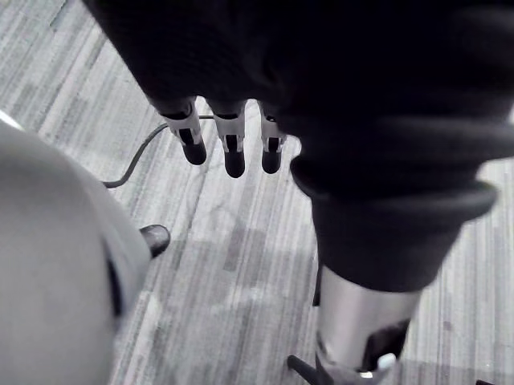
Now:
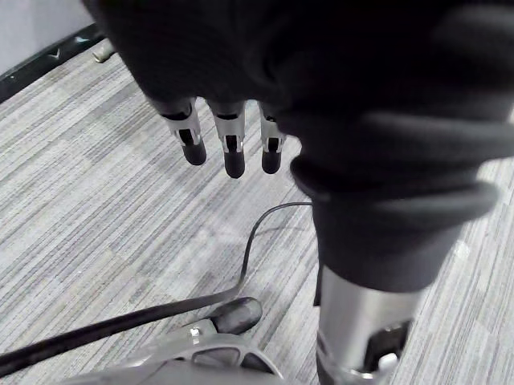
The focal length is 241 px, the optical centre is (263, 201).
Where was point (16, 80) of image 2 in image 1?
out of view
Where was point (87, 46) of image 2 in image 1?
out of view
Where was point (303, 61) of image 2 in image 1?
on the gripper
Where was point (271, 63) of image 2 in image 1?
on the gripper
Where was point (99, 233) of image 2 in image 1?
out of view
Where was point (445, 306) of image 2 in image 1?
hidden
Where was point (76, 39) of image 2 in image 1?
out of view
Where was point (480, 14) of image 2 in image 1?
on the gripper
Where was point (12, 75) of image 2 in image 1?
out of view
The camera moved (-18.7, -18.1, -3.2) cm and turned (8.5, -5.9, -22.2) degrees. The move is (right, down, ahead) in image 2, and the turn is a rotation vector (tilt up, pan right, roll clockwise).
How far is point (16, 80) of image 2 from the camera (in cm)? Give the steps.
In image 1: out of view, so can't triangulate
Estimated depth ≈ 52.8 cm
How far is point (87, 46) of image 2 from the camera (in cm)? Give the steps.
In image 1: out of view, so can't triangulate
Estimated depth ≈ 61.3 cm
